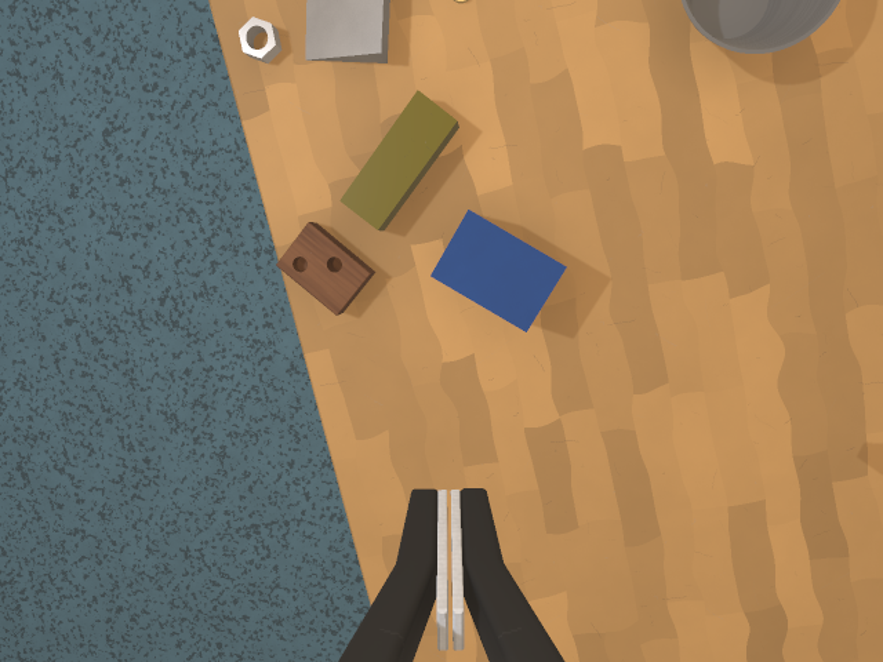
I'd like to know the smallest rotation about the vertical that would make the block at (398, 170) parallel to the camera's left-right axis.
About 53 deg
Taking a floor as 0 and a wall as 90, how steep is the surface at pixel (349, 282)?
About 1 deg
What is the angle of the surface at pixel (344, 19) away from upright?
About 68 deg
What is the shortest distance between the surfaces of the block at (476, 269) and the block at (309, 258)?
About 0.05 meters
